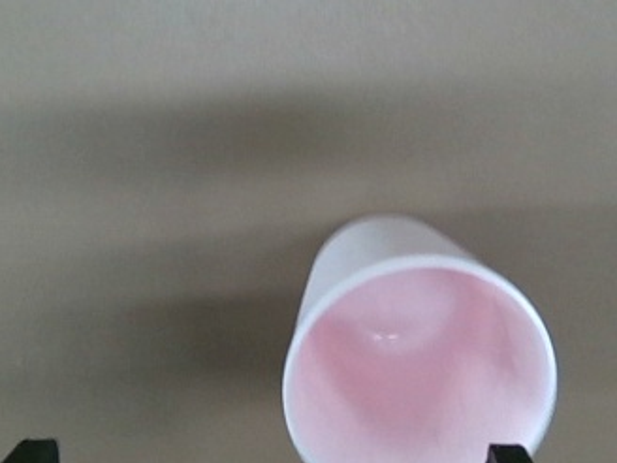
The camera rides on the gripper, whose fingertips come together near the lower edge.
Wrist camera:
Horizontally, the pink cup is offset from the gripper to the right.
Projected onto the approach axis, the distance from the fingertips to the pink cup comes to ten centimetres.
